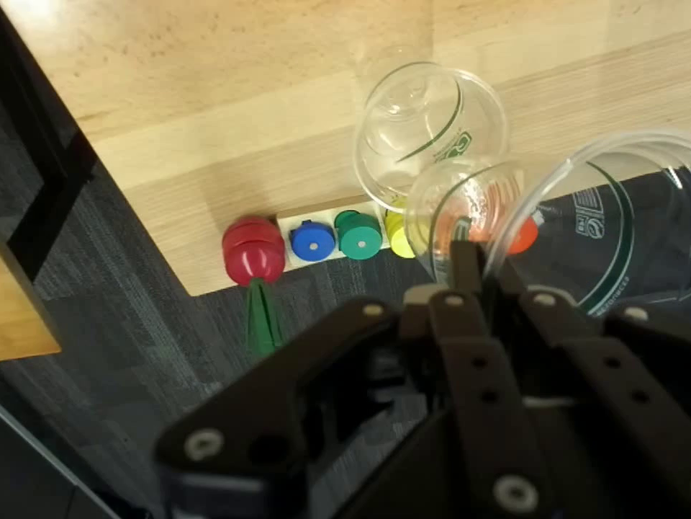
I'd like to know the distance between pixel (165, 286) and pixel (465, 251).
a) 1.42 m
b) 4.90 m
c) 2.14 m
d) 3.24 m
a)
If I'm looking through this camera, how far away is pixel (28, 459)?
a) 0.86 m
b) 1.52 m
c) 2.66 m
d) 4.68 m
b)
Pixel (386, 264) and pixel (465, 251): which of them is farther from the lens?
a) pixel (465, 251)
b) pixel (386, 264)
b)
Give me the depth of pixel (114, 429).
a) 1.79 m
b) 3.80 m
a)
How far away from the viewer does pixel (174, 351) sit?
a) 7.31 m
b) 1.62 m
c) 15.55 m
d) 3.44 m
b)
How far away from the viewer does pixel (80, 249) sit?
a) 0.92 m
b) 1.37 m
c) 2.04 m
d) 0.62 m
b)
